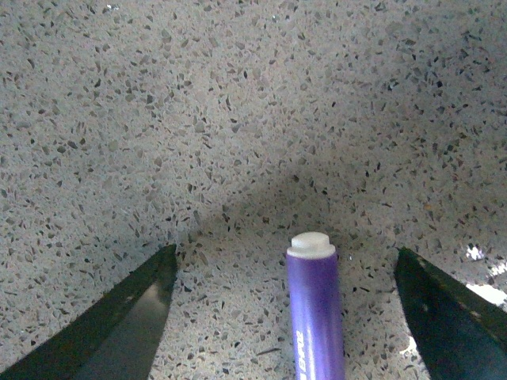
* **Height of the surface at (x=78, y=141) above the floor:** 0 cm
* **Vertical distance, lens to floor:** 10 cm
